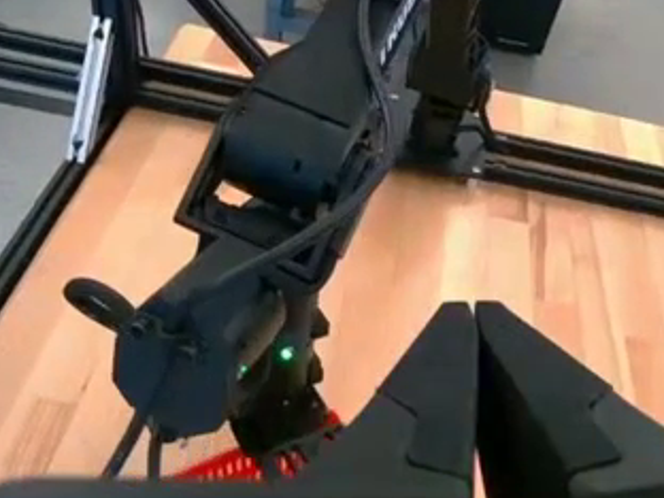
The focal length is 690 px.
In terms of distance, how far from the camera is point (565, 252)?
0.744 metres

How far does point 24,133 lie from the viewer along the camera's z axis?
2.046 m

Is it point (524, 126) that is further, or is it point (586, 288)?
point (524, 126)

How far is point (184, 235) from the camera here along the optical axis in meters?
0.699

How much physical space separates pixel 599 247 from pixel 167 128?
0.515m

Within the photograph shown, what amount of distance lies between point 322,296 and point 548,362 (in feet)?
1.917

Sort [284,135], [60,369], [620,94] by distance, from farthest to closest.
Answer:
[620,94], [60,369], [284,135]

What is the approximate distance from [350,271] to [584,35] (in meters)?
2.635

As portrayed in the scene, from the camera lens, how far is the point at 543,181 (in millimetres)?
806

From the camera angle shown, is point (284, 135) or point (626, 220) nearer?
point (284, 135)

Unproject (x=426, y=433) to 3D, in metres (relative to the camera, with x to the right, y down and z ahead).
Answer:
(0.009, 0.018, 0.066)

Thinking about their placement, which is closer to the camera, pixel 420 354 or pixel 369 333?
pixel 420 354

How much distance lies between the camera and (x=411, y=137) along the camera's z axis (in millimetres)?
807

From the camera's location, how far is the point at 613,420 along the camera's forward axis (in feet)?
0.221

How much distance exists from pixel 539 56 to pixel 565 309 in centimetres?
229.4

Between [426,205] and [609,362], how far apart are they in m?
0.258

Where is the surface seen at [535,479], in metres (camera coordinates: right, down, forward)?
(0.019, 0.022, 0.064)

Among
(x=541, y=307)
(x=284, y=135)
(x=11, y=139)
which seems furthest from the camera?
(x=11, y=139)

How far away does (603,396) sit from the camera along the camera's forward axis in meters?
0.072

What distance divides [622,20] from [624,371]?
2866 millimetres

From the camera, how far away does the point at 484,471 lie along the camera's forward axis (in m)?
0.082

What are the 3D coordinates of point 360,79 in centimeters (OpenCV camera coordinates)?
(1.5, -8.8, 35.1)

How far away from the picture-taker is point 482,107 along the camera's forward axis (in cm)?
78.0
